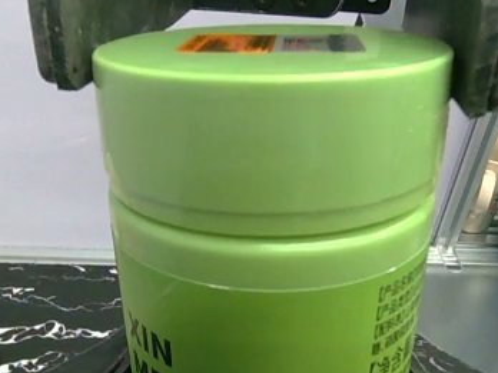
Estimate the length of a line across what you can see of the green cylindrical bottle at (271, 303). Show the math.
True size ≈ 4.5 cm
Opposite edges: (123, 303), (418, 303)
Apparent size = 418 - 123 = 295 px
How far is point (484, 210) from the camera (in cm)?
81.6
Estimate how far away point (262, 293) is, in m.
0.07
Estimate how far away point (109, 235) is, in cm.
81.4
